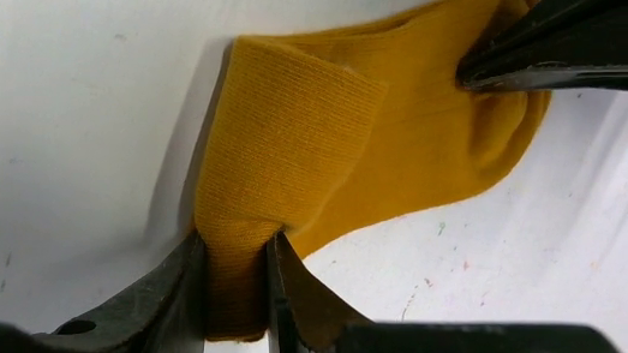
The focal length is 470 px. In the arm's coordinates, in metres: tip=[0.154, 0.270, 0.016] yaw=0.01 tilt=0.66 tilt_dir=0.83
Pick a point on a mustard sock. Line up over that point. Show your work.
Mustard sock: at (346, 129)
Spot straight below the gripper: (236, 238)
Gap right in the image ≈ 0.029 m
Gap up in the image ≈ 0.036 m
Image right, in the arm's axes = (cos(yaw), sin(yaw)) = (cos(0.01), sin(0.01)) = (1.000, 0.010)
Image up, in the arm's axes = (-sin(yaw), cos(yaw)) = (-0.010, 1.000)
Move = gap right × image right + gap up × image up = 0.029 × (1.000, 0.010) + 0.036 × (-0.010, 1.000) = (0.029, 0.036) m
Goal = tip + move = (0.154, 0.270) + (0.029, 0.036) = (0.183, 0.306) m
Distance to move = √(0.029² + 0.036²) = 0.046 m
Lined up before the move (within 0.02 m)? 0.046 ≥ 0.02, so no
